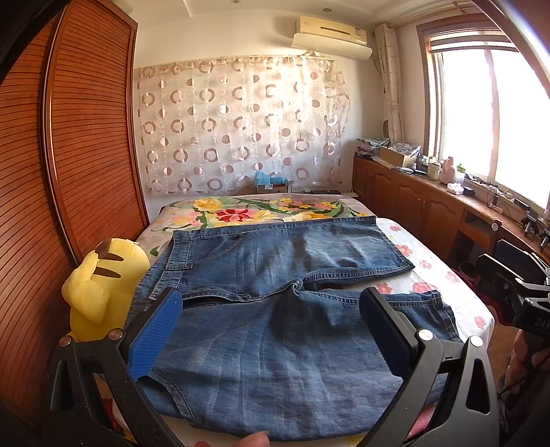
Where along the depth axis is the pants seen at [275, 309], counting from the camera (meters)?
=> 0.28 metres
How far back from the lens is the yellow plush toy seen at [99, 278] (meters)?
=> 0.45 metres
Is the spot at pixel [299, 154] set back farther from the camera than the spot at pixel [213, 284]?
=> yes
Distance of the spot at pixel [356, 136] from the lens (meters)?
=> 2.14 metres
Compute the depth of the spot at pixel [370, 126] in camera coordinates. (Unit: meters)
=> 2.11 metres
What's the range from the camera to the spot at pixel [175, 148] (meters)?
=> 1.90 metres
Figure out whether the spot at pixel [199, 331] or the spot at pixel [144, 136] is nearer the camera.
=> the spot at pixel [199, 331]
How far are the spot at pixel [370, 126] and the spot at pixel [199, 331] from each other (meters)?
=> 2.65 metres
